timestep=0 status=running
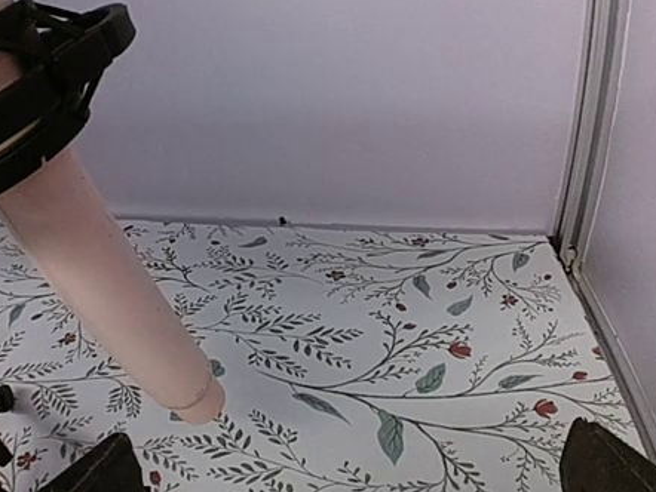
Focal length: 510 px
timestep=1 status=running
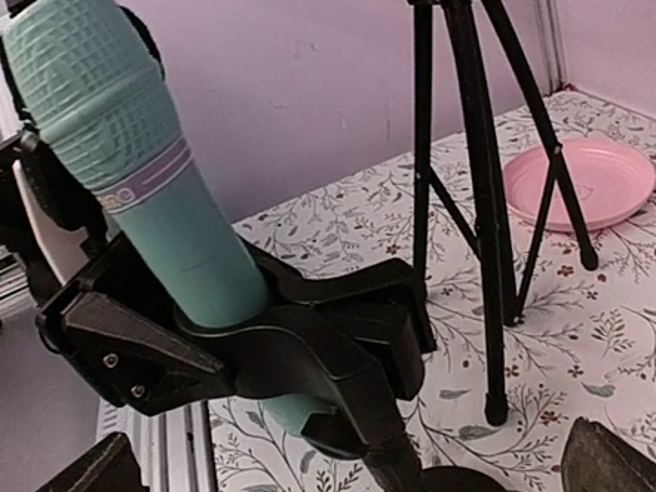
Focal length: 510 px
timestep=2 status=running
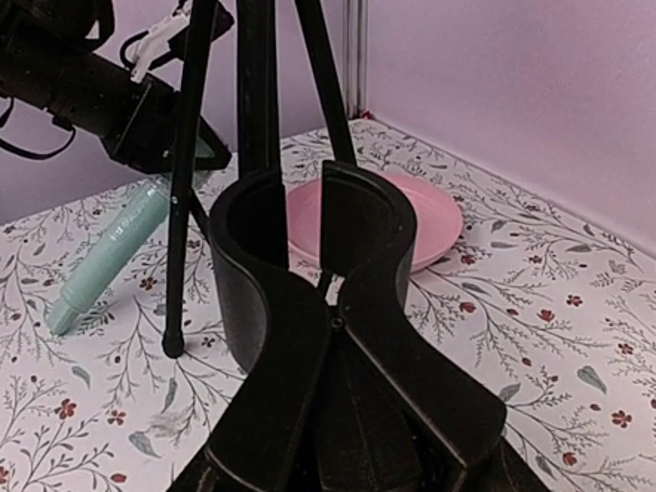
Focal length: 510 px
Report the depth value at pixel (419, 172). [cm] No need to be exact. It's 67 centimetres away.
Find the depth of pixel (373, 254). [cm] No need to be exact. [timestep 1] 60 centimetres or so.
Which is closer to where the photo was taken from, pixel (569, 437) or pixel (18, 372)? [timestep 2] Closer: pixel (569, 437)
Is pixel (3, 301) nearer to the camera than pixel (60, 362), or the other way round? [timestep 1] That would be pixel (60, 362).
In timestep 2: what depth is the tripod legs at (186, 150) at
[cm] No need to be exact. The tripod legs at (186, 150) sits about 28 centimetres away.
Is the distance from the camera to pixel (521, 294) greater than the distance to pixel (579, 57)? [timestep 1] no
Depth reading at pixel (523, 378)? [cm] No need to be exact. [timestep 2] The depth is 37 centimetres.
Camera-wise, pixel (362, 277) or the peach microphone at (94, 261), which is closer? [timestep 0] The nearer one is the peach microphone at (94, 261).
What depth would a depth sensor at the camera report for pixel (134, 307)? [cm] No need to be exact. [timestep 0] Roughly 17 centimetres.
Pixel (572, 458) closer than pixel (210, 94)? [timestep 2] yes
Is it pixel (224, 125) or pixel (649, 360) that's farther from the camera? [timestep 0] That would be pixel (224, 125).
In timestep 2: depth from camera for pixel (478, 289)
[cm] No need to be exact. Somewhere near 46 centimetres.
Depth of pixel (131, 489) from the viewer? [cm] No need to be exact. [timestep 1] Somewhere near 10 centimetres.
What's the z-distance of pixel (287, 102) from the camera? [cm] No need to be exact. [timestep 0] Somewhere near 46 centimetres.
